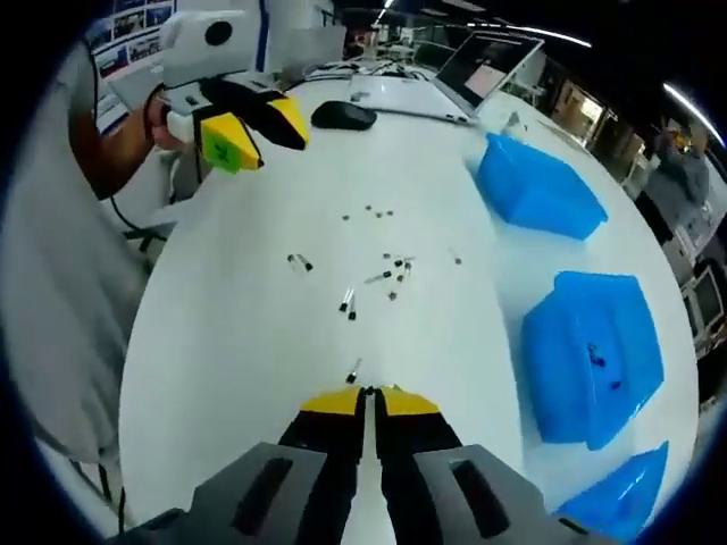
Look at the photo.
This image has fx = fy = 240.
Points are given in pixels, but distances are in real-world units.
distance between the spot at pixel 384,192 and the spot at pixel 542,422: 9.5 inches.
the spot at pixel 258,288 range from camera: 6.3 inches.
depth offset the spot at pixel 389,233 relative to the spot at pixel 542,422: 3.4 inches.
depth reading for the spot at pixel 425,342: 5.8 inches.
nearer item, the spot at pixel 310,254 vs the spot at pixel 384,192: The spot at pixel 310,254.
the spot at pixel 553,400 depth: 4.2 inches.
